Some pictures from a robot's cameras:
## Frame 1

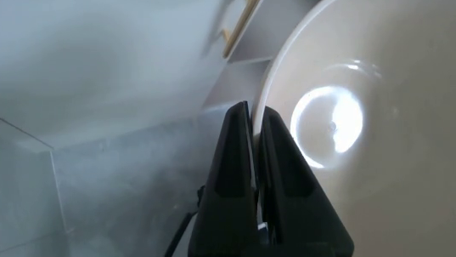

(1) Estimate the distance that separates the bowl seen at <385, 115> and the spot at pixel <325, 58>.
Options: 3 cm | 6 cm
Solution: 6 cm
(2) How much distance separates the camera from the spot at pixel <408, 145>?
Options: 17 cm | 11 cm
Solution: 17 cm
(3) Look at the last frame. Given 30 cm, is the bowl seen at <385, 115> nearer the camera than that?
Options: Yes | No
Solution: Yes
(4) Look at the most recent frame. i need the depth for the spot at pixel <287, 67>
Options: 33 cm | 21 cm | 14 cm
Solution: 14 cm
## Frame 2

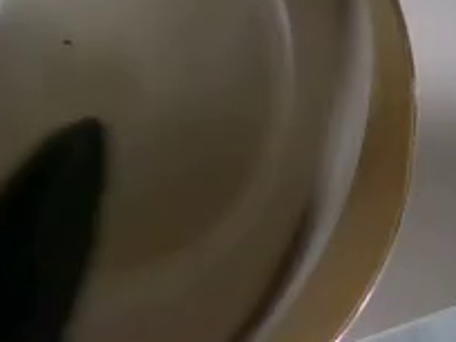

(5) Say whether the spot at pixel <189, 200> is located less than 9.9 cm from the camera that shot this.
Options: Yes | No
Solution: No
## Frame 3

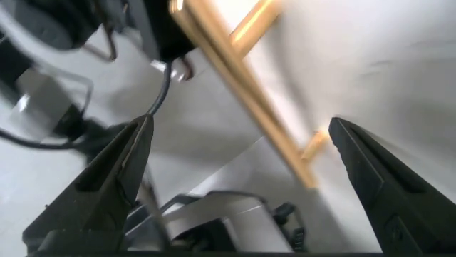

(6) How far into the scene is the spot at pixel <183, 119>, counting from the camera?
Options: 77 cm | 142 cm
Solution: 77 cm
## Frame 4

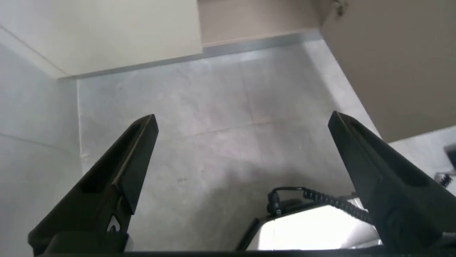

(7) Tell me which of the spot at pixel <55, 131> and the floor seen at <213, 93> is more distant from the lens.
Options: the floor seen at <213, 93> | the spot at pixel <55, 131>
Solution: the floor seen at <213, 93>
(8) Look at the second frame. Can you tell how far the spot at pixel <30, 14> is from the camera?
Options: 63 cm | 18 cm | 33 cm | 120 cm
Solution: 18 cm
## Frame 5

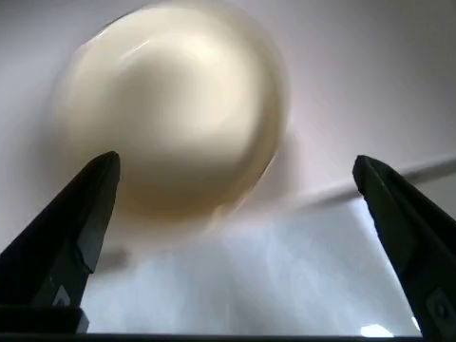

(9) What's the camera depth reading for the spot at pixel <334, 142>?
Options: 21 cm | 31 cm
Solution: 21 cm
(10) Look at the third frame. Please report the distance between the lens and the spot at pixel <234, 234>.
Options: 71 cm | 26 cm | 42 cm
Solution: 71 cm
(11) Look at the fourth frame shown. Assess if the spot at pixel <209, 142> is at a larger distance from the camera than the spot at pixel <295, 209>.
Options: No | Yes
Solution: Yes
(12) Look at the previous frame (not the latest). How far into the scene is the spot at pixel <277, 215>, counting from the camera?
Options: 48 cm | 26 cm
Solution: 48 cm
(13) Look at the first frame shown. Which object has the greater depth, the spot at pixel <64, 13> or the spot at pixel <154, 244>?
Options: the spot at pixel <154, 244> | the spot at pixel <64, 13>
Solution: the spot at pixel <154, 244>
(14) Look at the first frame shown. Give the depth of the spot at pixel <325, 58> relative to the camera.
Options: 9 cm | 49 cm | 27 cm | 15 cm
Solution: 15 cm
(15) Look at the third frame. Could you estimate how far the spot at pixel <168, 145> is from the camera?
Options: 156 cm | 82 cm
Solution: 82 cm
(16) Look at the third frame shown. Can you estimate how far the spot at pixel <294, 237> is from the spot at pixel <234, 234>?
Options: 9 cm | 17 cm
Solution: 17 cm
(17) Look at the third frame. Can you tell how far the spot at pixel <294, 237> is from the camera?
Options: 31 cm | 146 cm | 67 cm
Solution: 67 cm
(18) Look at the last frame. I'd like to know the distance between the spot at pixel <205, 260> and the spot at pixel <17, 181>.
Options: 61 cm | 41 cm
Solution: 41 cm
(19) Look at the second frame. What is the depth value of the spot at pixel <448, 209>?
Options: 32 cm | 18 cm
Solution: 18 cm
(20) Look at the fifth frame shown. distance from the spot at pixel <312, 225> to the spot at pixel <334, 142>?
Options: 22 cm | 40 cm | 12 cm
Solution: 40 cm
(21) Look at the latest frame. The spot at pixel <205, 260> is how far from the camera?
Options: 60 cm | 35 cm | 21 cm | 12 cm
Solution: 60 cm
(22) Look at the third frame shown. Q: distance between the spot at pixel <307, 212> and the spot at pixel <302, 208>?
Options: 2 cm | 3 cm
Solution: 2 cm
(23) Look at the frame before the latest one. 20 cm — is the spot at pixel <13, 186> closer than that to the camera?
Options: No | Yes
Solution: No
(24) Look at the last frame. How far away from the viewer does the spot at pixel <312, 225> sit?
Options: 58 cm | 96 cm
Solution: 58 cm
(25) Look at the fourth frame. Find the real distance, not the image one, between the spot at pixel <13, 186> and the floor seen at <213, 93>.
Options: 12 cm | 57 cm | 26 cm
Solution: 57 cm
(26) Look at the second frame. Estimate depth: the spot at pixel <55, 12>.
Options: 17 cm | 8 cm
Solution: 17 cm
